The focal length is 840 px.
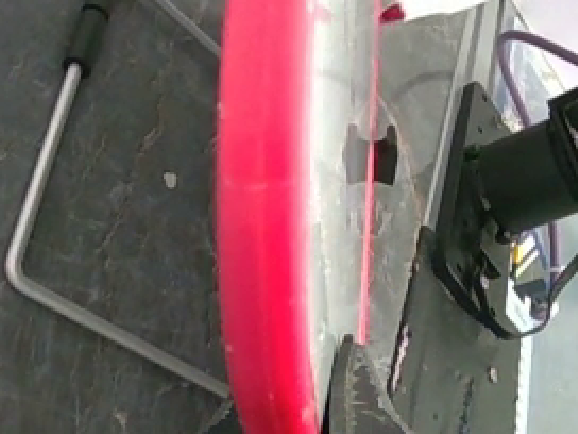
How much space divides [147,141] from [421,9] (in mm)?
183

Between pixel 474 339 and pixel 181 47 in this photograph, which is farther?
pixel 474 339

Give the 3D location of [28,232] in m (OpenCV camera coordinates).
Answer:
(-0.082, 0.005, 0.265)

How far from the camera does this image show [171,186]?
0.326m

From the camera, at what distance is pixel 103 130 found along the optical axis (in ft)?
1.008

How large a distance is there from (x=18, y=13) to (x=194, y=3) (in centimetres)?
10.3

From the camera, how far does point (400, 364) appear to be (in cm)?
41.2

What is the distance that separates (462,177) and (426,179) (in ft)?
0.101

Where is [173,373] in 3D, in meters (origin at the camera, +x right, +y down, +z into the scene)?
(-0.041, 0.055, 0.293)

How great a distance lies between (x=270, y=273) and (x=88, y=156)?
241 millimetres

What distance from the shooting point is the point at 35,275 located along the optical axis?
0.860 ft

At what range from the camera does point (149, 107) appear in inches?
13.08

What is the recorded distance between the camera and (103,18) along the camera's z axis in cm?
32.3

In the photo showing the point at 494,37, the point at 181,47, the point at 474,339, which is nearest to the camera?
the point at 181,47

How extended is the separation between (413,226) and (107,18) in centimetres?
22.2

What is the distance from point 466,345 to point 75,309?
0.270 meters

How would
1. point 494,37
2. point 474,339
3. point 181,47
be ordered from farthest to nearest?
1. point 494,37
2. point 474,339
3. point 181,47

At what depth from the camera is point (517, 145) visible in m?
0.514

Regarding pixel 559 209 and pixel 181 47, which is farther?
pixel 559 209

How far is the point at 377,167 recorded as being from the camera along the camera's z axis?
461mm

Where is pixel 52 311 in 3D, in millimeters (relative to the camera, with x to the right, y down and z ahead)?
(-74, 30, 262)

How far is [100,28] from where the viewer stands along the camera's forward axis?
320 mm
